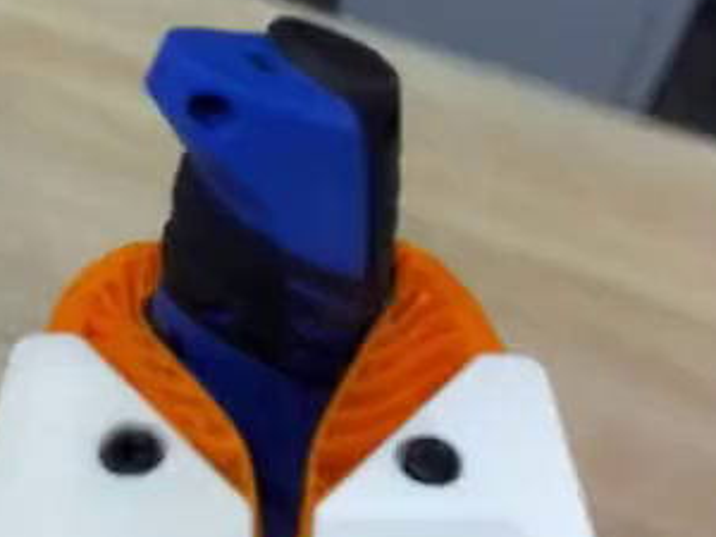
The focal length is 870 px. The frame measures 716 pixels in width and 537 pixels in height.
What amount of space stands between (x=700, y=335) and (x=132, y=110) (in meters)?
0.450

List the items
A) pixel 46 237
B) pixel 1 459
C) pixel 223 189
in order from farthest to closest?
1. pixel 46 237
2. pixel 223 189
3. pixel 1 459

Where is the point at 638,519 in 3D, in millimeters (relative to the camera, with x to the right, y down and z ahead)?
(182, 164, 607)

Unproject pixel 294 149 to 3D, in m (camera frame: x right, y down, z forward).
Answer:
(-0.011, -0.021, 0.155)

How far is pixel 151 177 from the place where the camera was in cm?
62.3

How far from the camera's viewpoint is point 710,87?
1815mm

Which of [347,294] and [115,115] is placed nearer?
[347,294]

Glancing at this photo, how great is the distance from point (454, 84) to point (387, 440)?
613 millimetres

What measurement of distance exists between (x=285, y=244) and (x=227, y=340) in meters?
0.023

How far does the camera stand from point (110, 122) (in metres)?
0.634

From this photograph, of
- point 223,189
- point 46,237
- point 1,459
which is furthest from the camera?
point 46,237

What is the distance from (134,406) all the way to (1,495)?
2.4 cm

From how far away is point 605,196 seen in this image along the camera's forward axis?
0.701m

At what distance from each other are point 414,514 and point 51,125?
576 millimetres

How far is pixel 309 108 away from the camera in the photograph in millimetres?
153

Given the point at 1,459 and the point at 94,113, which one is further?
the point at 94,113

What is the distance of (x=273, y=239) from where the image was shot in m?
0.161

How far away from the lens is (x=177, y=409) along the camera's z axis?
13.3cm

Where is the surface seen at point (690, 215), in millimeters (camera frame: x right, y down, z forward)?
(256, -42, 709)

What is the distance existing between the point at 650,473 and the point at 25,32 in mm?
559

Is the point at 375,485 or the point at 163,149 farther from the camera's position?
the point at 163,149

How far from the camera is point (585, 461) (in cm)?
61.6

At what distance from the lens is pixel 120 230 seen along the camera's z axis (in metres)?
0.604
